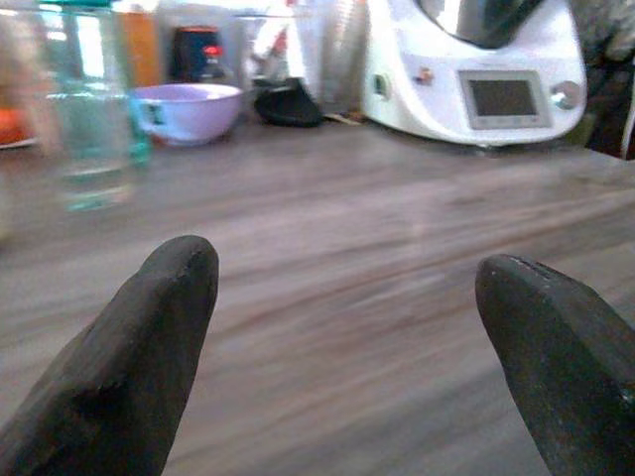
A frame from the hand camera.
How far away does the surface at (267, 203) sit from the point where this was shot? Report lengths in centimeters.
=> Its depth is about 34.2 cm.
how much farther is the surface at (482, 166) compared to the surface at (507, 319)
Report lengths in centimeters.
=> by 35.5 cm
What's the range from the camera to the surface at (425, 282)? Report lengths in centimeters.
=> Roughly 24.7 cm from the viewpoint.
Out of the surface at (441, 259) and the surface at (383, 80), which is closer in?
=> The surface at (441, 259) sits closer.
